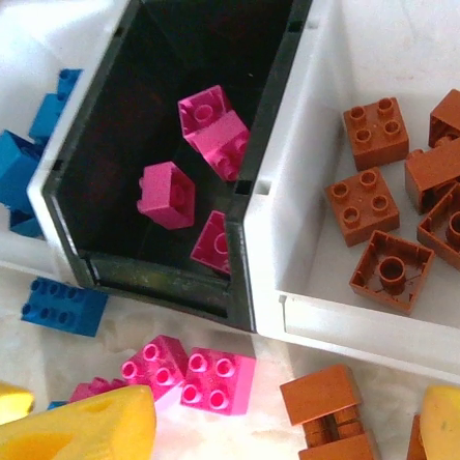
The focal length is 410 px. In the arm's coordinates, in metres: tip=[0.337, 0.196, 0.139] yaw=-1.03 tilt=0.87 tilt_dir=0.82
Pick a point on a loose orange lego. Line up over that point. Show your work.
Loose orange lego: pixel (333, 430)
Where the gripper would land: (357, 410)
Offset right in the image ≈ -0.012 m
Offset up in the image ≈ -0.009 m
Image right, in the arm's axes = (cos(yaw), sin(yaw)) = (cos(-1.03), sin(-1.03)) = (0.515, -0.857)
Image up, in the arm's axes = (-sin(yaw), cos(yaw)) = (0.857, 0.515)
Move = offset right × image right + offset up × image up = -0.012 × (0.515, -0.857) + (-0.009) × (0.857, 0.515) = (-0.014, 0.006) m
New position = tip + move = (0.337, 0.196) + (-0.014, 0.006) = (0.323, 0.202) m
Length of the move = √((-0.014)² + 0.006²) = 0.015 m
Already lined up (within 0.02 m)? 0.015 < 0.02, so yes
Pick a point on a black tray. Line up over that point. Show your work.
Black tray: pixel (162, 275)
Where the gripper would land: (357, 410)
Offset right in the image ≈ -0.096 m
Offset up in the image ≈ 0.068 m
Image right, in the arm's axes = (cos(yaw), sin(yaw)) = (cos(-1.03), sin(-1.03)) = (0.515, -0.857)
Image up, in the arm's axes = (-sin(yaw), cos(yaw)) = (0.857, 0.515)
Move = offset right × image right + offset up × image up = -0.096 × (0.515, -0.857) + 0.068 × (0.857, 0.515) = (0.009, 0.117) m
New position = tip + move = (0.337, 0.196) + (0.009, 0.117) = (0.346, 0.313) m
Length of the move = √(0.009² + 0.117²) = 0.117 m
Already lined up (within 0.02 m)? 0.117 ≥ 0.02, so no
